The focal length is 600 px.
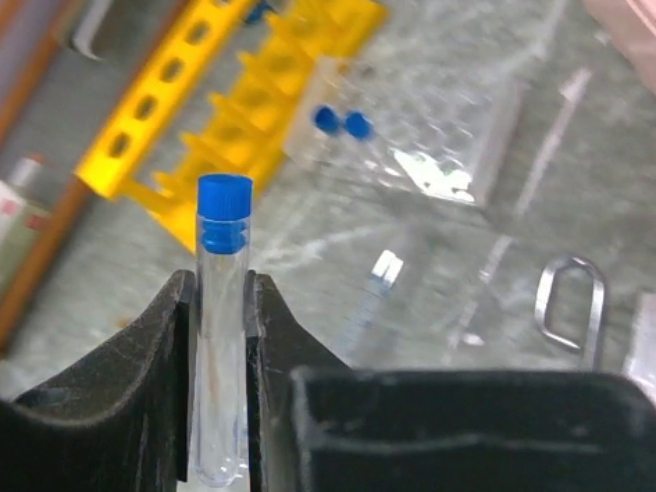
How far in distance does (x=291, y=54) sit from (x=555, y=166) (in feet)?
0.696

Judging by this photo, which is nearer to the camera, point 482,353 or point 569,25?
point 482,353

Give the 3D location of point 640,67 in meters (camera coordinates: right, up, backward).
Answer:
(0.168, 0.098, -0.346)

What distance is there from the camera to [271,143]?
0.445 meters

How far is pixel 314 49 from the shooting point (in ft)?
1.501

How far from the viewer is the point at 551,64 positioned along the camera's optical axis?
39.1cm

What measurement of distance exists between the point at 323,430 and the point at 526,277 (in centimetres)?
34.3

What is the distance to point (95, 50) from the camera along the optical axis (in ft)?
1.785

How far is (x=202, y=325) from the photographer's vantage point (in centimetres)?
14.1

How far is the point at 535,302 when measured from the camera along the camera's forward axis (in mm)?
352

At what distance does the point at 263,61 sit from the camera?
473mm

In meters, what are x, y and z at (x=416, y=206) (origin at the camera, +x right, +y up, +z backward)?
(0.055, 0.026, -0.399)

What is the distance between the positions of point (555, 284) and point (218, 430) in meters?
0.251

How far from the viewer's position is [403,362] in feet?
1.219

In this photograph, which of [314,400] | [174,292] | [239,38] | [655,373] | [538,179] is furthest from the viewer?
[239,38]

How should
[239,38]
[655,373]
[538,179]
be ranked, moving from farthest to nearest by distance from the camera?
[239,38], [538,179], [655,373]

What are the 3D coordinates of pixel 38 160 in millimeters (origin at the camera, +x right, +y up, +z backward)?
(-279, 82, -545)

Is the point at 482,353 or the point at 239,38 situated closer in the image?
the point at 482,353

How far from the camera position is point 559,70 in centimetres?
38.7

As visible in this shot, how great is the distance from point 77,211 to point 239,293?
437mm

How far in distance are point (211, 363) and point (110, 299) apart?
369 mm

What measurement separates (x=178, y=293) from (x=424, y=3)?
1.262 ft
